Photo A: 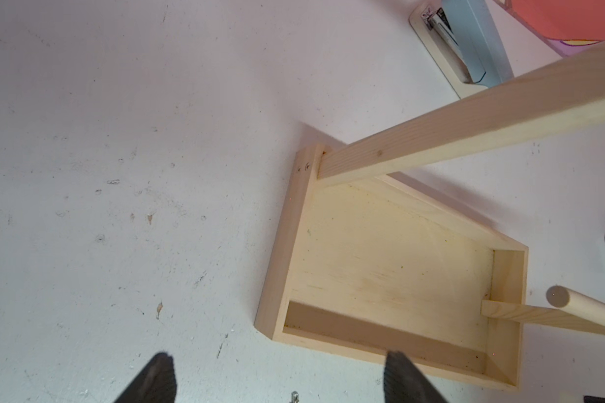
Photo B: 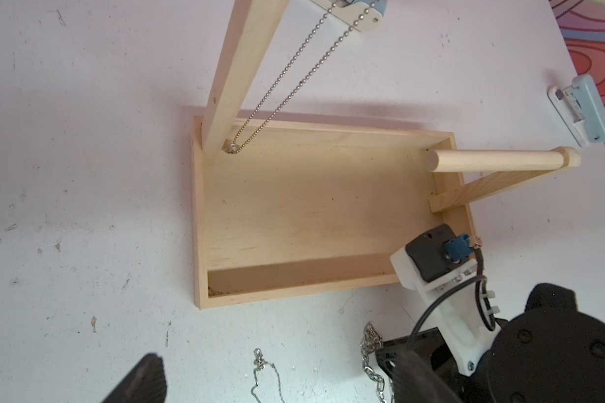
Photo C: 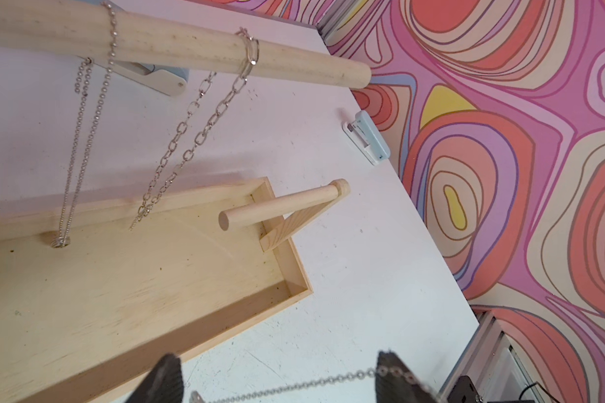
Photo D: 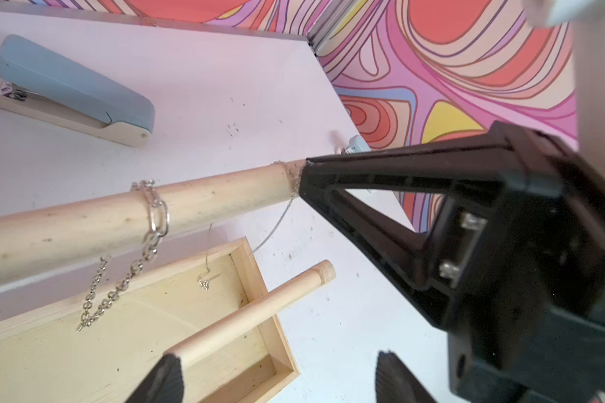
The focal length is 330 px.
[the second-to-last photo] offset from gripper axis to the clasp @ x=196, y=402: 2.9 in left, then 8.4 in down.
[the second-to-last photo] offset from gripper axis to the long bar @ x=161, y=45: 1.9 in left, then 3.0 in up.
